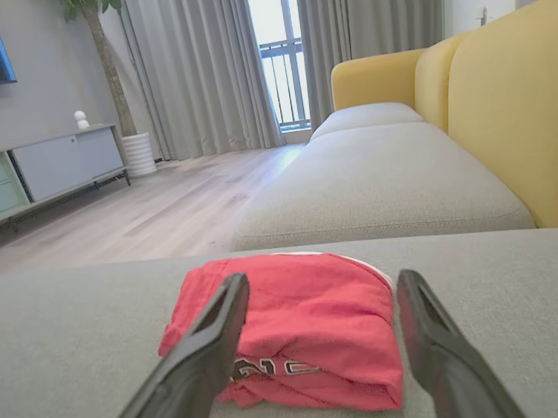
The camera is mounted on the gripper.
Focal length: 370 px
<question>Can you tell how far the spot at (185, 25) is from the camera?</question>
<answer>Around 3788 millimetres.</answer>
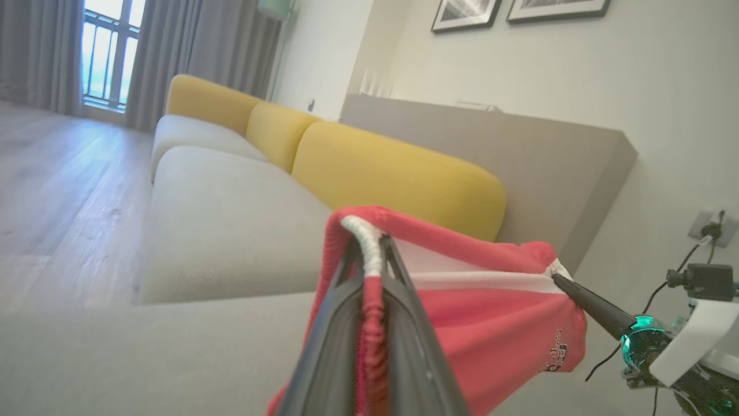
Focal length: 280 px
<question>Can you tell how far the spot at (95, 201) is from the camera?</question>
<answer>Around 1245 millimetres.</answer>
